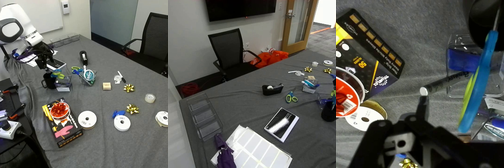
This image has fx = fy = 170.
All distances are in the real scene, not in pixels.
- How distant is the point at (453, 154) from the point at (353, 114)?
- 16.8 inches
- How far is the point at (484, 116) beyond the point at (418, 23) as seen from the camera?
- 1.9 inches
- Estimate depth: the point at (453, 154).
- 3.0 inches
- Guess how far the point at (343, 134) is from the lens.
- 21.7 inches
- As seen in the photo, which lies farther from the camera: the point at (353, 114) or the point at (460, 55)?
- the point at (353, 114)
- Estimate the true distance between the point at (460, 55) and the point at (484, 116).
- 6.7 inches
